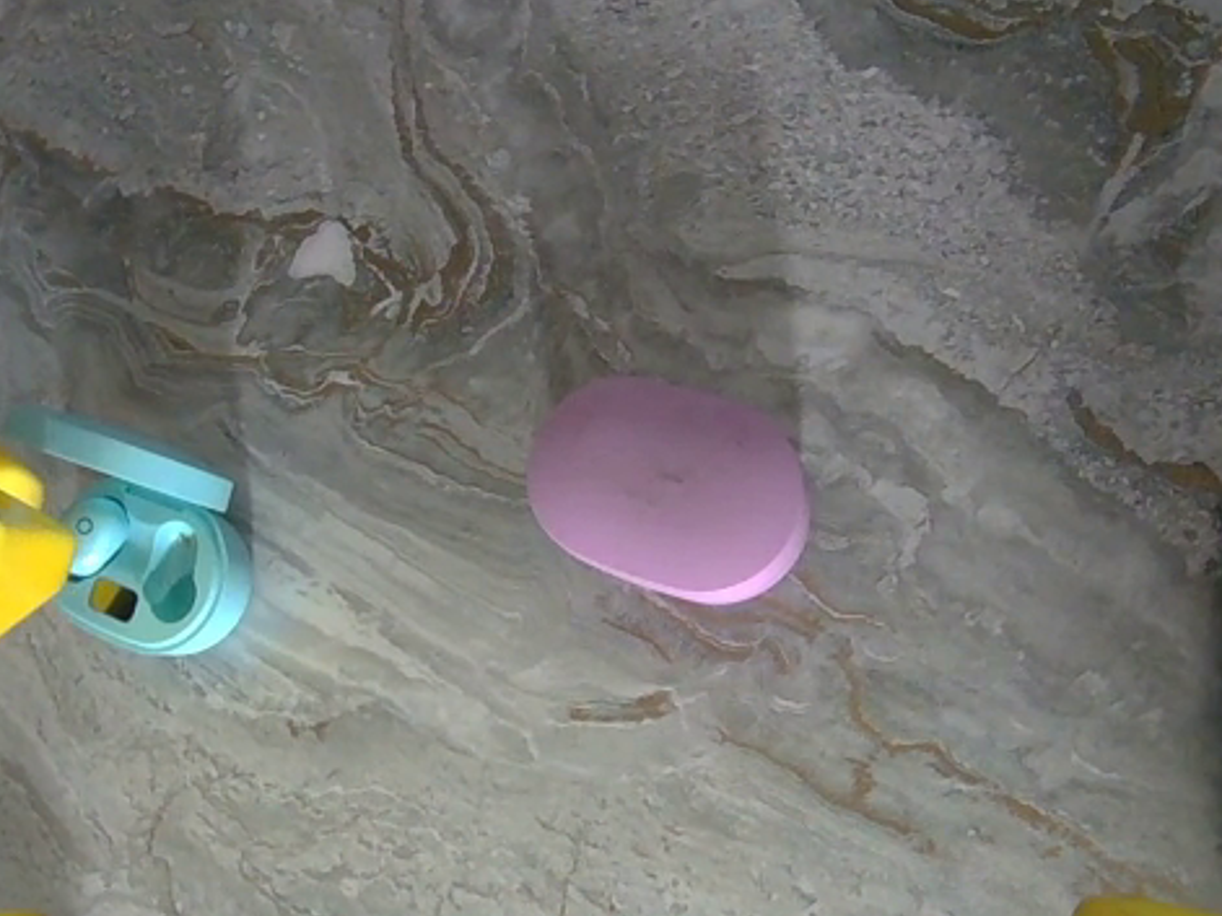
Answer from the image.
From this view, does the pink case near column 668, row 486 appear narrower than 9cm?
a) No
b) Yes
b)
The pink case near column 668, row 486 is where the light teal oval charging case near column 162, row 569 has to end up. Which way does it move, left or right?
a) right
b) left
a)
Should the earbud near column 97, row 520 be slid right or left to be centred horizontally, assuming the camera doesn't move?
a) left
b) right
b)
